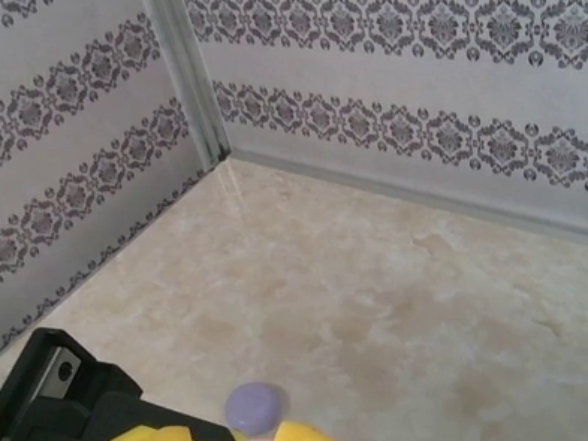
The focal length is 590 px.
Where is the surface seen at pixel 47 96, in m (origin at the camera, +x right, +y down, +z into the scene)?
(-0.312, -0.157, 0.718)

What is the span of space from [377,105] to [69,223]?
0.44 meters

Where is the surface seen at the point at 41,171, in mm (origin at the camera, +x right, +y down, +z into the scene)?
(-328, -65, 735)

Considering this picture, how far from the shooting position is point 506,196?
2.274 ft

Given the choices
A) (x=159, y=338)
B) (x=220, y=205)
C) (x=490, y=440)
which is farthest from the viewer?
(x=220, y=205)

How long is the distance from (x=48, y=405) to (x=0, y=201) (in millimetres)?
628

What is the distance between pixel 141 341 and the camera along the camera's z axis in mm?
642

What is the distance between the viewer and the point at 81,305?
28.02 inches

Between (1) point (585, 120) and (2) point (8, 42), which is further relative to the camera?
(2) point (8, 42)

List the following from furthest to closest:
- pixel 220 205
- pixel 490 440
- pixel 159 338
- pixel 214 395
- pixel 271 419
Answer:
pixel 220 205 → pixel 159 338 → pixel 214 395 → pixel 271 419 → pixel 490 440

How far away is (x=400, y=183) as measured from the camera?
77.5cm

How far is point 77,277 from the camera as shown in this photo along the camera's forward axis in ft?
2.68

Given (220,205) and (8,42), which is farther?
(220,205)

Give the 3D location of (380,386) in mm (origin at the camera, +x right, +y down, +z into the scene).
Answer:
(77, 151, 539)

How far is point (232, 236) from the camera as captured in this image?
75.4 cm

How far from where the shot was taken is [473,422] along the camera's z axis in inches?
19.53

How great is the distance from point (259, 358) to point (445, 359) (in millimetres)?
178

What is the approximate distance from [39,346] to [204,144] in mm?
787

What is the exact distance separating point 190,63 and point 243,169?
175mm

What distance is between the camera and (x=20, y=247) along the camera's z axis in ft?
2.41

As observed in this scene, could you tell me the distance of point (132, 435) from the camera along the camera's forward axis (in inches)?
5.79

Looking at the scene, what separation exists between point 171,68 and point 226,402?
522 mm

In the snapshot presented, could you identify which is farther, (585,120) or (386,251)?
(386,251)
